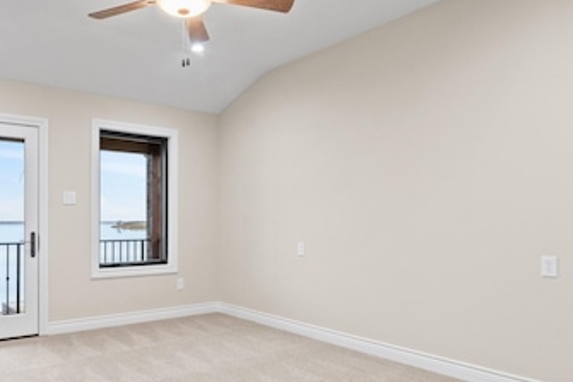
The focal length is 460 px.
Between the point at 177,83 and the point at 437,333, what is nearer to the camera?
the point at 437,333

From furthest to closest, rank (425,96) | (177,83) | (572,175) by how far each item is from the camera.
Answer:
(177,83), (425,96), (572,175)

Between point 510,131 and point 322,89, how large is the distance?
1.73 metres

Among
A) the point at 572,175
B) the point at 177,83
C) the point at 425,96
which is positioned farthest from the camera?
the point at 177,83

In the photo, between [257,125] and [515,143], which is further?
[257,125]

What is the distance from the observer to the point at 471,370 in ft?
11.5

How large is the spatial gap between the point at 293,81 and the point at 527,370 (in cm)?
318

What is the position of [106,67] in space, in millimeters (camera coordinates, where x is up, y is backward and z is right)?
(1185, -4331, -1744)

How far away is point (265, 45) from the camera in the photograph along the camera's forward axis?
4.49 m

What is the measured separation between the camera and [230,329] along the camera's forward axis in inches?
185

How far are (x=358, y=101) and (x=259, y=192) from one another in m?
1.49

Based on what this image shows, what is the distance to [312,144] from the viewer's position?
4701mm

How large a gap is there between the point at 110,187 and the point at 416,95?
10.5 feet

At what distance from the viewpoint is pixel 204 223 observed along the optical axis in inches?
220

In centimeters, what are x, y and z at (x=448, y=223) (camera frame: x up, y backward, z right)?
(-26, -371, 115)

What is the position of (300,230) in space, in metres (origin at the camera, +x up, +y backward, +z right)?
(-0.41, -4.73, 0.10)

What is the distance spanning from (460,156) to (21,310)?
13.2ft

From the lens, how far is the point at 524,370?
3.29 m

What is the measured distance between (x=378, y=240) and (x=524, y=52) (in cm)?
165

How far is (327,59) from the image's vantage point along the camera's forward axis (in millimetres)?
4605

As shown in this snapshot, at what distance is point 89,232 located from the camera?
4.50 metres

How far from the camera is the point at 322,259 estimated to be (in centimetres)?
451
